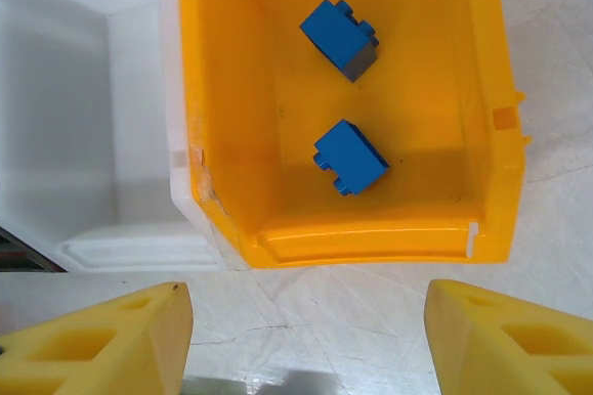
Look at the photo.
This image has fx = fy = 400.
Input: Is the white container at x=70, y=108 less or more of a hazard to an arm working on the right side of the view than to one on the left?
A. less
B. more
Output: A.
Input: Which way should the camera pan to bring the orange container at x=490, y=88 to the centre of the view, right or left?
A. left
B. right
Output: B.
